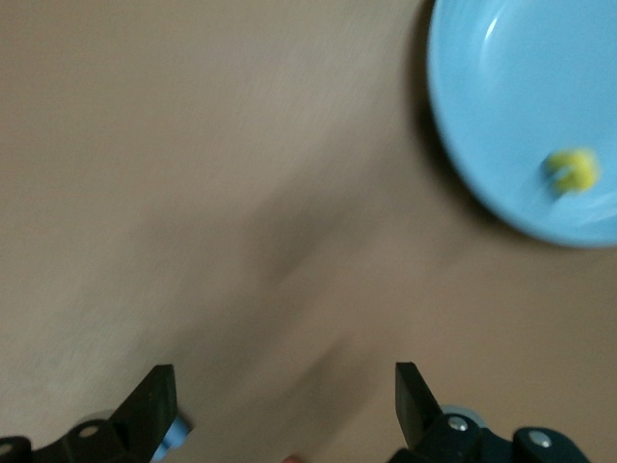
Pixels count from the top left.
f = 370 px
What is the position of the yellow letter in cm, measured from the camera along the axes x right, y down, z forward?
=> (14.1, -3.5, 20.0)
